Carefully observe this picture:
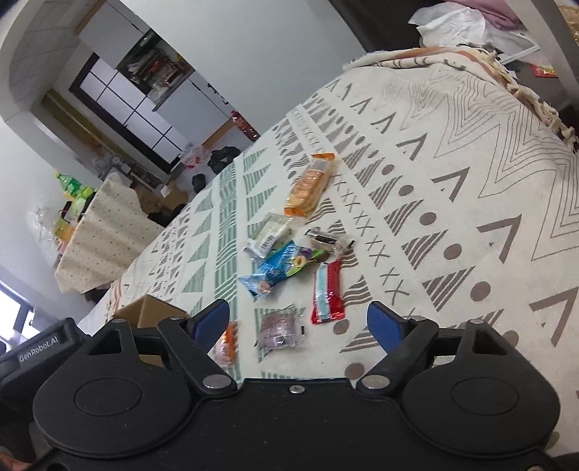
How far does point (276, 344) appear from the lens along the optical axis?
0.25 m

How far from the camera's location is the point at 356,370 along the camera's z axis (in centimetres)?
20.3

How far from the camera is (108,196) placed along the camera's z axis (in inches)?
35.78

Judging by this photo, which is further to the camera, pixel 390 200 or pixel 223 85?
pixel 223 85

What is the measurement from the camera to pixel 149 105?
2574 millimetres

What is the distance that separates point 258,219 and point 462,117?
1.085ft

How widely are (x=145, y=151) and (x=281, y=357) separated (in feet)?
11.58

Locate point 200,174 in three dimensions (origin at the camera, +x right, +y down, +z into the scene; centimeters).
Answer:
(-79.5, -53.3, 209.9)

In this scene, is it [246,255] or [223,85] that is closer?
[246,255]

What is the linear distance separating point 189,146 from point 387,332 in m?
2.87

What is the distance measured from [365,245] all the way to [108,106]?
11.727 ft

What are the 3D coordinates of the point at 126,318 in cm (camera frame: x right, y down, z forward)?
(-28.8, 13.5, 37.9)

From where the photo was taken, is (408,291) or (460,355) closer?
(460,355)

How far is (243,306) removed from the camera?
33.6 centimetres

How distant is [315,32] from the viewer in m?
1.16

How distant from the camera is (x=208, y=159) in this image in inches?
93.44

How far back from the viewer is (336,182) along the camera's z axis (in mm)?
360
